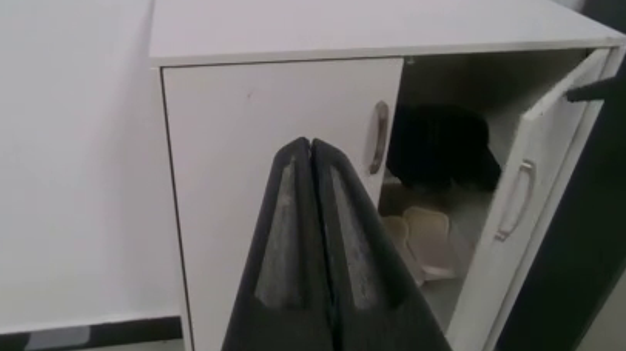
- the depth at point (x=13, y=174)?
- The depth at point (x=13, y=174) is 0.803 m.
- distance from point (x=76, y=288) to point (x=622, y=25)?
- The distance separating point (x=76, y=288) and point (x=622, y=25) is roughly 1.073 m.
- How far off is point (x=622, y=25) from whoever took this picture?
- The depth at point (x=622, y=25) is 0.809 m.
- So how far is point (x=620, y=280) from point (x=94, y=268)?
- distance from point (x=620, y=280) to point (x=94, y=268) is roughly 0.944 m
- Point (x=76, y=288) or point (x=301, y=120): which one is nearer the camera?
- Between point (x=76, y=288) and point (x=301, y=120), the one closer to the camera is point (x=301, y=120).
